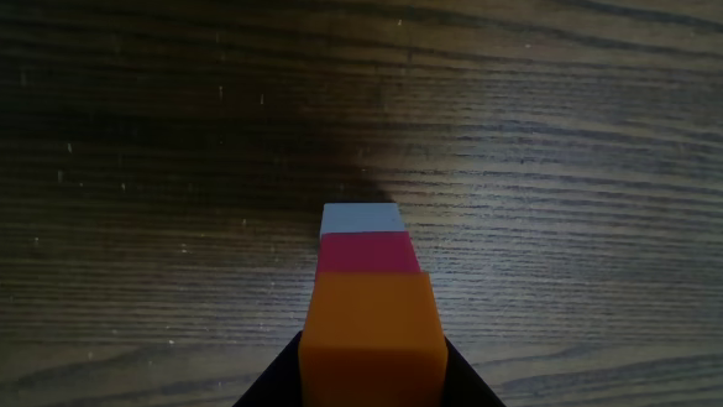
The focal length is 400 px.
1. Find the distance between the red cube at pixel column 365, row 252 and the camera.
Measured from the camera, the red cube at pixel column 365, row 252 is 10.7 cm away.
2. Find the distance between the orange cube at pixel column 373, row 332 and the camera.
Measured from the camera, the orange cube at pixel column 373, row 332 is 7.8 cm away.
3. Find the distance between point column 387, row 321 and the camera.
Measured from the camera, point column 387, row 321 is 8.1 cm away.
4. Find the distance between point column 693, row 311 and the camera.
Measured from the camera, point column 693, row 311 is 16.5 cm away.
